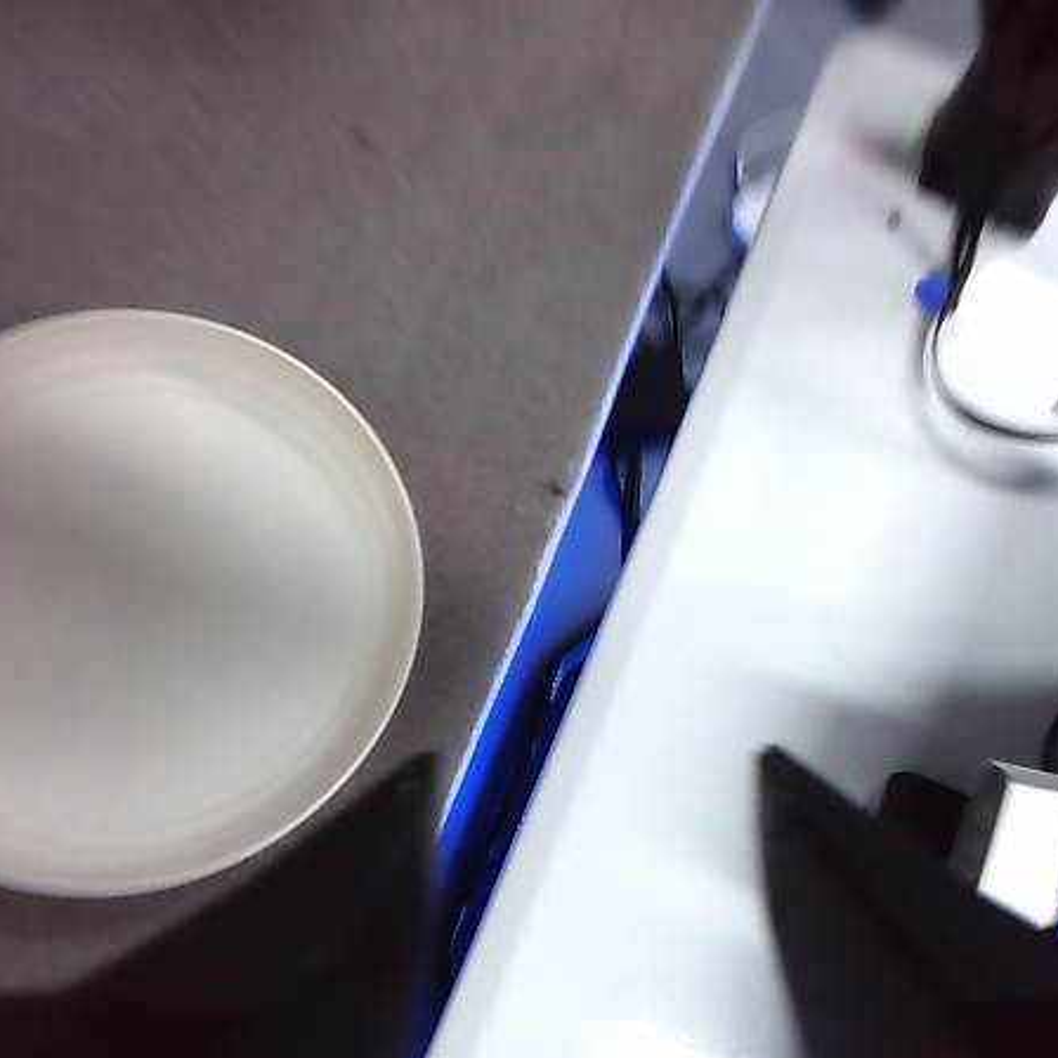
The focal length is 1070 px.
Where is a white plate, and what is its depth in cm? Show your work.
Pixel: (126, 567)
Opposite edges: (125, 312), (125, 891)
Span in the image = 891 - 312 = 579 px
Physical span ~ 20.1 cm
Depth = focal length * physical span / span in the image = 1070 * 20.1 / 579 = 37.1 cm
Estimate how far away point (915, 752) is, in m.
0.41
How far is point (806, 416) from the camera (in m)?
0.43
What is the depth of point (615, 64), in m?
0.46
